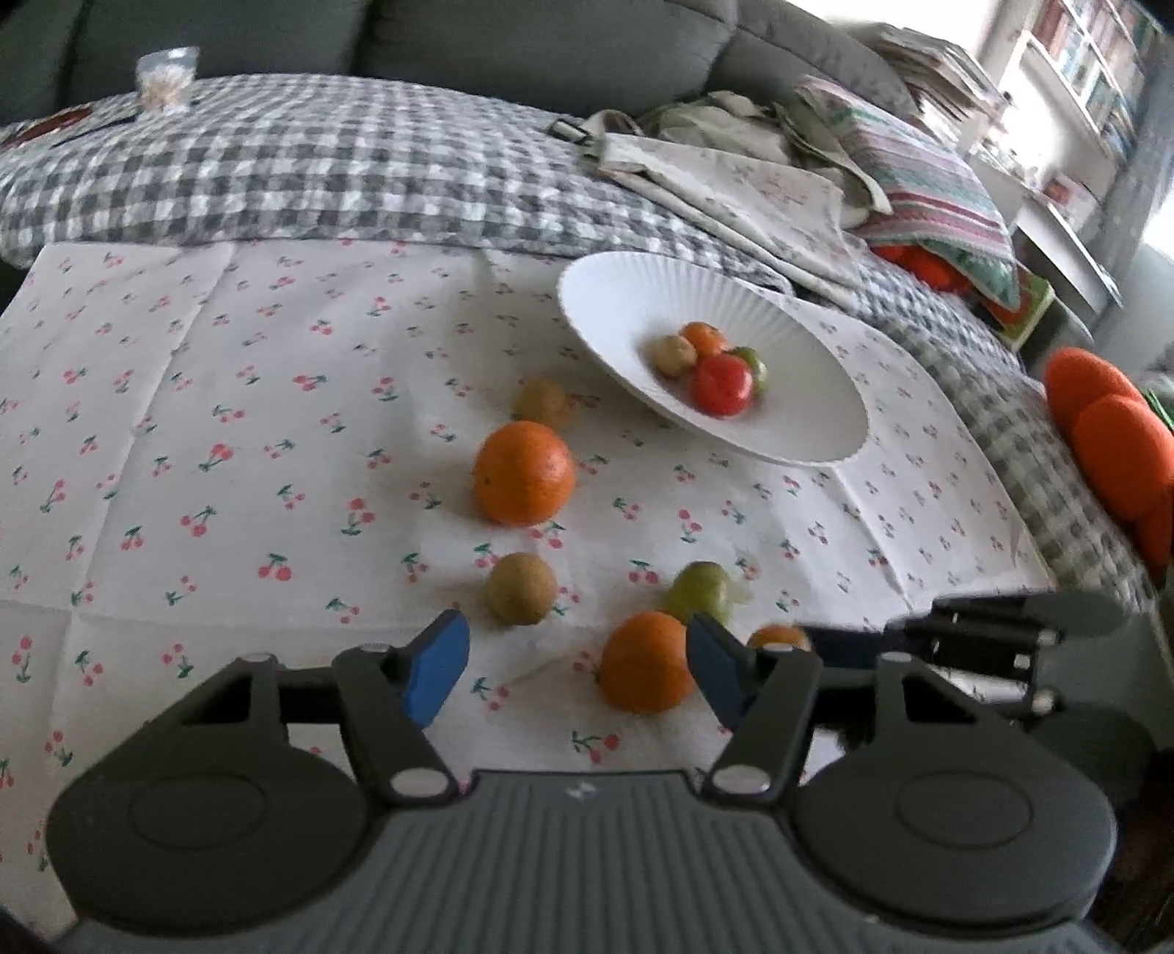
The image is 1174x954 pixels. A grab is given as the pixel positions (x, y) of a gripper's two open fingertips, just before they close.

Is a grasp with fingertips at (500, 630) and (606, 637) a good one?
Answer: No

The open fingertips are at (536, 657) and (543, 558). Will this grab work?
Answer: Yes

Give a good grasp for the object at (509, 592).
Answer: [[459, 578], [575, 623]]

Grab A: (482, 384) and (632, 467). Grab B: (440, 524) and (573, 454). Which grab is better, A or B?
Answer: B

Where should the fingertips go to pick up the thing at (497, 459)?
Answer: [[449, 470], [589, 514]]

